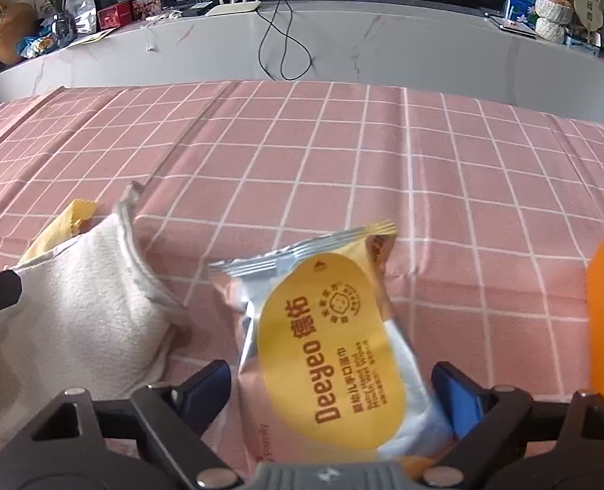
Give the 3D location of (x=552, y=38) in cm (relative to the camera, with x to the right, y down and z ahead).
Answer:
(88.9, -78.9, 104.1)

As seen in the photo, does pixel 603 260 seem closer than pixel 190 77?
Yes

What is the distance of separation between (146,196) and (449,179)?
0.721 feet

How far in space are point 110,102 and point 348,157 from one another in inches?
13.20

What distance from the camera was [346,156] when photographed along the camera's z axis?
0.28 metres

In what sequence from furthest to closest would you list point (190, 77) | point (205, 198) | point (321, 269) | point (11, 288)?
point (190, 77)
point (205, 198)
point (11, 288)
point (321, 269)

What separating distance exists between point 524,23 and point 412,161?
4.588 feet

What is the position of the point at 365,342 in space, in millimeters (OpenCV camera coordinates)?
(22, 34, 130)

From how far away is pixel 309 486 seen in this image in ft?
0.19

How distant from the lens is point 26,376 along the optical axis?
156 millimetres

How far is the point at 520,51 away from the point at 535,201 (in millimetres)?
1192

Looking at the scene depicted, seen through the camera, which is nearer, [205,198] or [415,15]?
[205,198]

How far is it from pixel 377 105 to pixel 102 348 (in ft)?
1.00

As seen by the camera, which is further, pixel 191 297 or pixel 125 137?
pixel 125 137

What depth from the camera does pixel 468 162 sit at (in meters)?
0.27

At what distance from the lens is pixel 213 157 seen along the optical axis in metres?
0.29

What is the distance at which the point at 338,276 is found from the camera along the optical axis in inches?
5.49

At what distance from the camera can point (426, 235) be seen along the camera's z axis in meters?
0.22

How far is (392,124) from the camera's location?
0.32 metres

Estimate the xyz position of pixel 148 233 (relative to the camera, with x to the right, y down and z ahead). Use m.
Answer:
(-0.101, -0.009, 0.238)

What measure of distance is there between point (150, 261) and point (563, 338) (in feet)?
0.78

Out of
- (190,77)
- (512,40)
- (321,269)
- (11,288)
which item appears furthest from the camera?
(190,77)

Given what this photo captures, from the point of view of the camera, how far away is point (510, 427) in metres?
0.07
